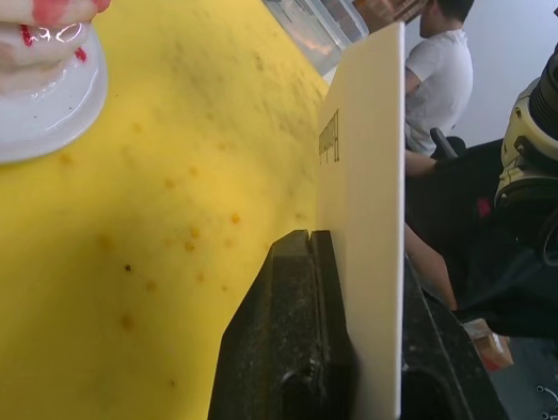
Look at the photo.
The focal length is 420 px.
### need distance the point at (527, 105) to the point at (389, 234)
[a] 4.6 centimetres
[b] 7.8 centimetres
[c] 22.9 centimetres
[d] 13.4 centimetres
c

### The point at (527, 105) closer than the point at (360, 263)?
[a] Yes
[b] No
b

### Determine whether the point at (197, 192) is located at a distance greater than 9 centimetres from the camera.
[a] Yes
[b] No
a

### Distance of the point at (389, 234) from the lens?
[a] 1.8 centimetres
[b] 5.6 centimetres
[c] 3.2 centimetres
b

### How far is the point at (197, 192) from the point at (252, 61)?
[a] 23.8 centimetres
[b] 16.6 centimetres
b

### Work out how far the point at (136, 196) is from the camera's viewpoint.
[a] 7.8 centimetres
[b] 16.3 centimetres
b

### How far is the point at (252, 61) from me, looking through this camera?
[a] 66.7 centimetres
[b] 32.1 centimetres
b

